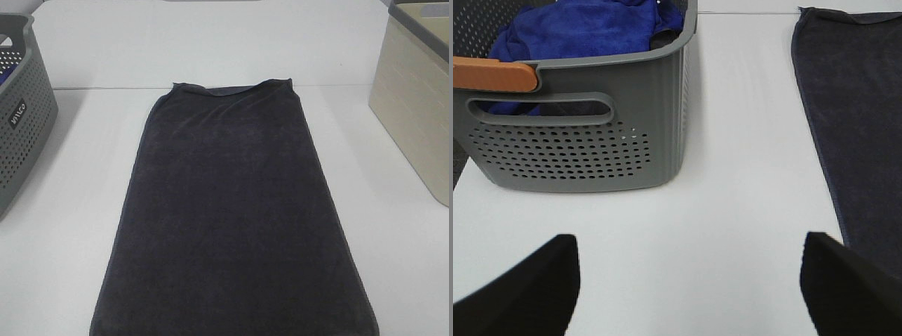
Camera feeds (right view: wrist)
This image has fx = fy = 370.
- Tell me whether the blue cloth located at (580, 30) is above or below the gripper axis in the wrist view, and how far. (in centimetres) Leave out the unit. Positive means up.
= 6.2
- What distance is the blue cloth located at (580, 30) from the camera at? (in centimetres) Leave out the unit.
= 45.9
- Vertically, in the tool's frame, how far is it from the tool tip's line to the orange handle located at (494, 74)? (in centimetres) Leave out the unit. Use signs: + is up.
= 3.5
- Could you tell me how far to the left or right the blue cloth located at (580, 30) is from the fingers? (in centimetres) Leave out the unit. Use signs: + is left.
= 13.0
